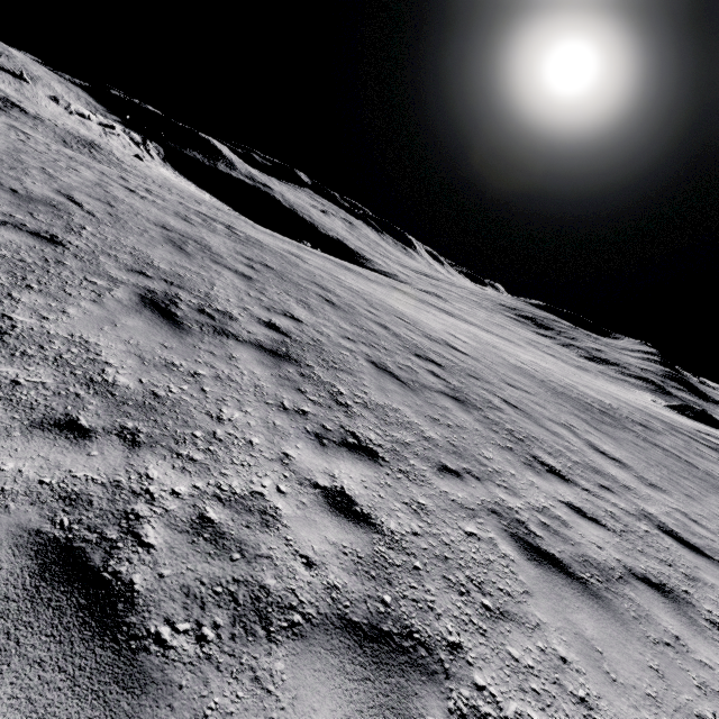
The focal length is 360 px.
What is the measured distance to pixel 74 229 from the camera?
6465 mm

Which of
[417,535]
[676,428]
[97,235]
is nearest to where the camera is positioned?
[417,535]

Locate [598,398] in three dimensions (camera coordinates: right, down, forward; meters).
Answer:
(12.13, 1.97, 18.27)

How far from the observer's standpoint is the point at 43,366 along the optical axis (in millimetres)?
3201

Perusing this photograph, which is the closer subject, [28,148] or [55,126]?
[28,148]

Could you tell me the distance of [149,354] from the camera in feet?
13.4

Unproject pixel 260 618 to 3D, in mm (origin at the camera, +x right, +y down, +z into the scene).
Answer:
(-585, 1524, 2115)

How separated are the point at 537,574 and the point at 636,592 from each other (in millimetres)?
1494

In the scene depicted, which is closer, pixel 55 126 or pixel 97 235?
pixel 97 235

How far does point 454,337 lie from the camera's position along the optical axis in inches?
610

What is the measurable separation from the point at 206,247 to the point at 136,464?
8.20 meters

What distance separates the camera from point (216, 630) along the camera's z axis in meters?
1.96

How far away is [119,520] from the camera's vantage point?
7.48 ft

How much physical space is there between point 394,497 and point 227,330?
3.59 metres

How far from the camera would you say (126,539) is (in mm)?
2193

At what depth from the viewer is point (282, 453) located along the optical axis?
3.62 meters

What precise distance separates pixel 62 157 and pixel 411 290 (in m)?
59.6

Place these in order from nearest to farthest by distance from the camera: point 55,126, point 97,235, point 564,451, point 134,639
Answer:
1. point 134,639
2. point 97,235
3. point 564,451
4. point 55,126

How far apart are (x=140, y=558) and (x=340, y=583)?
131cm

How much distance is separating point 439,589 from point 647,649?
85.1 inches

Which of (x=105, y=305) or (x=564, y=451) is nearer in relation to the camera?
(x=105, y=305)

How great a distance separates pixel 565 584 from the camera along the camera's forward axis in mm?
3627

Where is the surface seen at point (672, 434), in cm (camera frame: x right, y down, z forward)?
(1543, 369, 1773)
